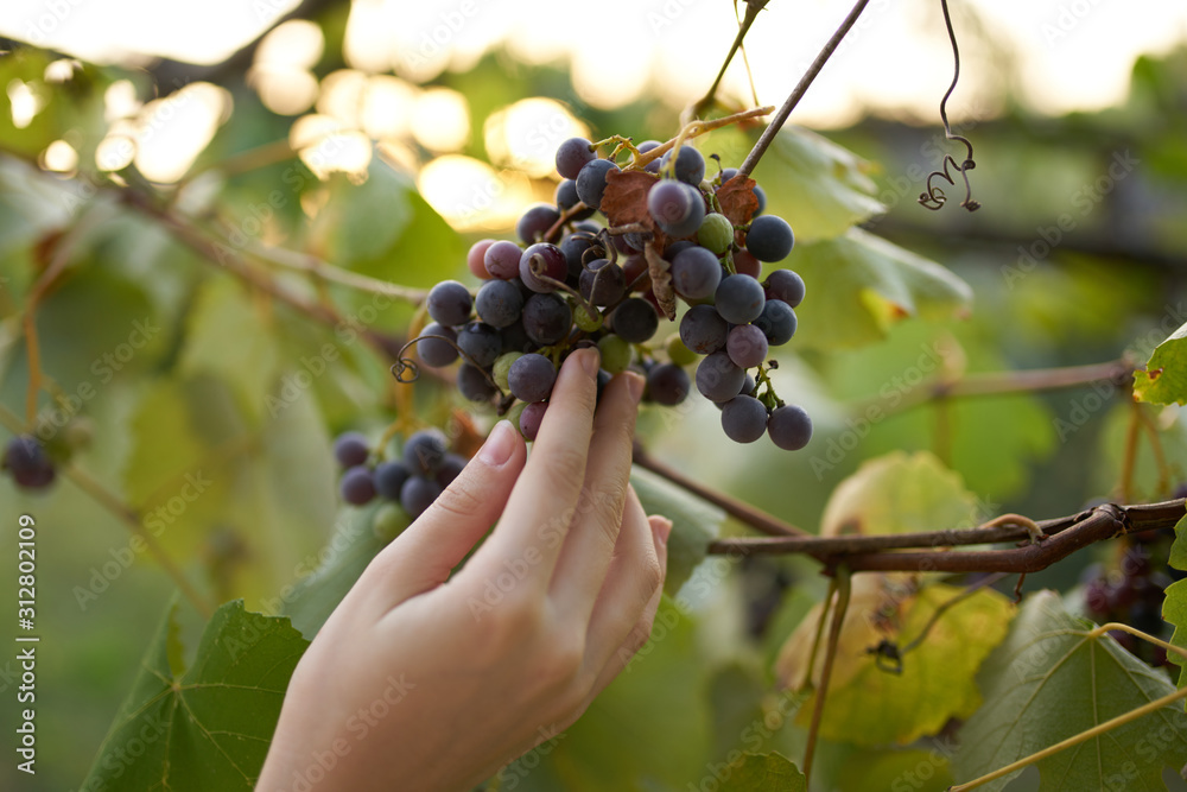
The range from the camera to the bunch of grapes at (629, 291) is 33.5 centimeters.
